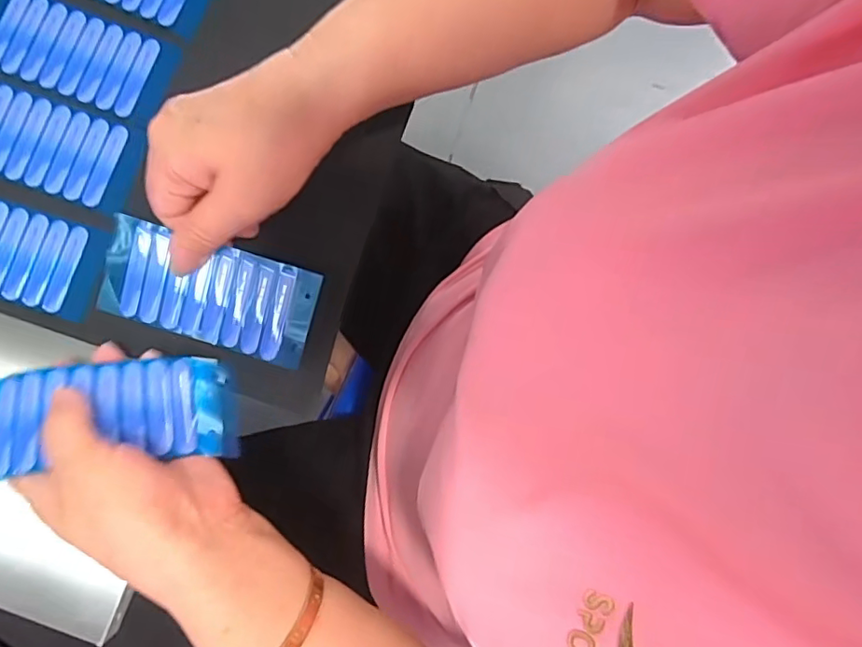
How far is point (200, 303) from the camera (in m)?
0.30
